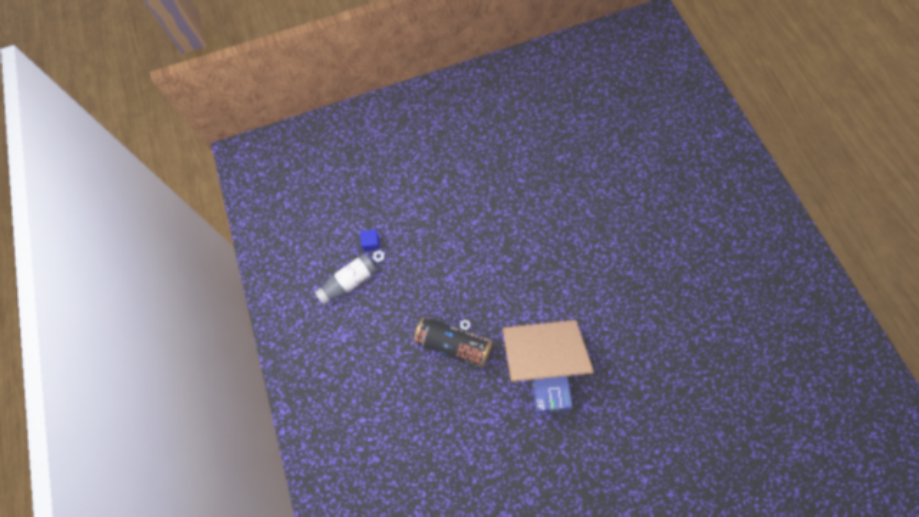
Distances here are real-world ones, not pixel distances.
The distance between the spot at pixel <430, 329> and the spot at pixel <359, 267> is 0.185 meters.
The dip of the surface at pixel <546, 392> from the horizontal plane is 0°.
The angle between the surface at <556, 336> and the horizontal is 36°.
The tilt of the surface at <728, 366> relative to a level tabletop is 0°.
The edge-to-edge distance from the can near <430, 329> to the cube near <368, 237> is 0.174 meters.
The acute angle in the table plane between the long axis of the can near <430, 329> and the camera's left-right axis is 21°.
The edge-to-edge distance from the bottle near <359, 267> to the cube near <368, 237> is 0.014 meters.
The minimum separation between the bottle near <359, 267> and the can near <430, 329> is 0.134 meters.
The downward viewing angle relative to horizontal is 69°.
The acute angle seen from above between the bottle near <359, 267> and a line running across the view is 37°.
